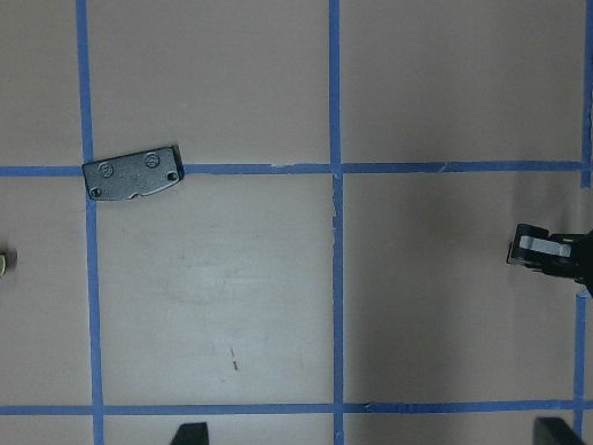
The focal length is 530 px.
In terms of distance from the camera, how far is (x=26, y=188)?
533mm

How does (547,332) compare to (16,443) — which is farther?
(16,443)

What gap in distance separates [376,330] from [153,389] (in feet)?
0.758

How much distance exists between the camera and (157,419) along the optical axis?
21.13 inches

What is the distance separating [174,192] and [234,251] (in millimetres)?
82

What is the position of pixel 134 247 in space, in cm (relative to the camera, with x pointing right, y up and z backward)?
(-15.8, -2.4, -53.0)

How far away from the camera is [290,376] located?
1.731 ft

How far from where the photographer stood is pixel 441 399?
52.1 centimetres

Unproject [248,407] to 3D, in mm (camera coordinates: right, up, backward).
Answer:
(-48, -186, -531)

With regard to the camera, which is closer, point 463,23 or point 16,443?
point 463,23

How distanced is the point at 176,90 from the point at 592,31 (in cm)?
40.1

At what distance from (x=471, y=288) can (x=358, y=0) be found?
0.977 feet

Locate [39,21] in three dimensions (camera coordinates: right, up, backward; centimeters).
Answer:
(-24.3, 19.1, -52.4)

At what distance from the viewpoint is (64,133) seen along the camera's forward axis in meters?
0.528

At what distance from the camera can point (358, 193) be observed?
1.693 ft

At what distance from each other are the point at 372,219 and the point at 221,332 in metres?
0.186

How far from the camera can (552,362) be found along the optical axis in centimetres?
51.3

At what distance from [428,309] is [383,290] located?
0.048 metres

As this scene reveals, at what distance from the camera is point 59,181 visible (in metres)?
0.531

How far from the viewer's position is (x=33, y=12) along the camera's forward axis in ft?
1.720
